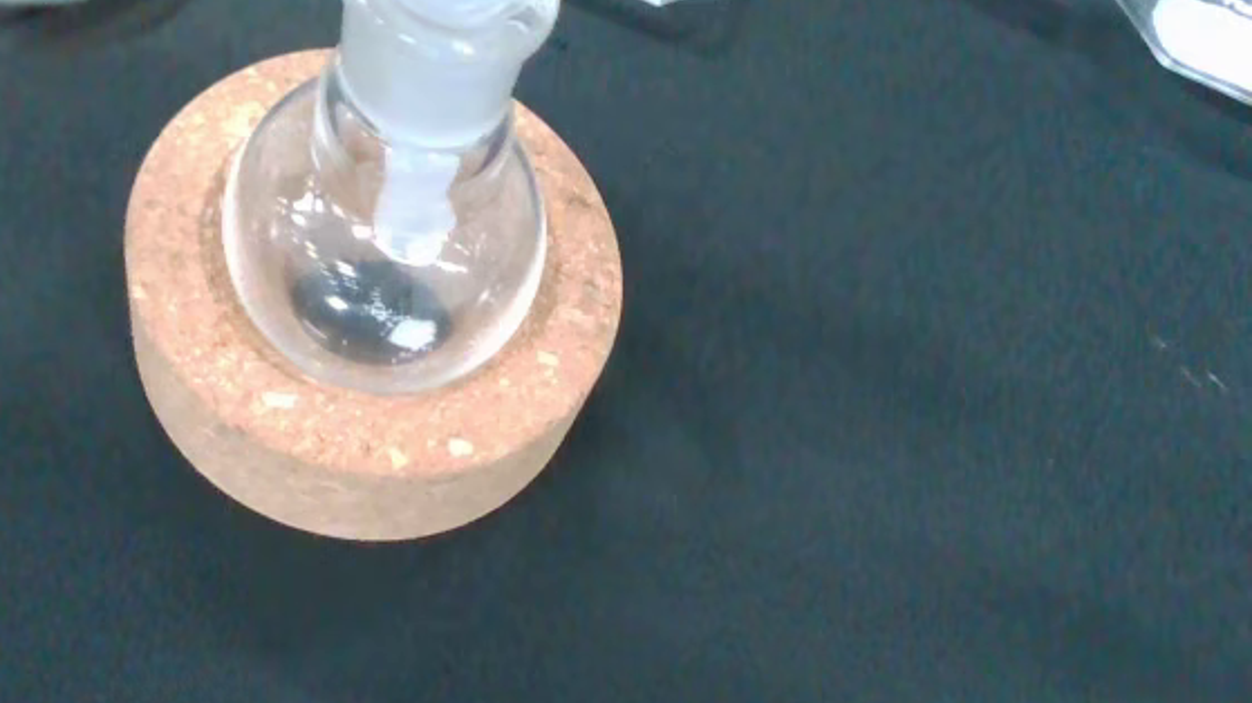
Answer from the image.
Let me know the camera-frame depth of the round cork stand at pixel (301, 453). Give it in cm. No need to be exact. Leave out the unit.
20
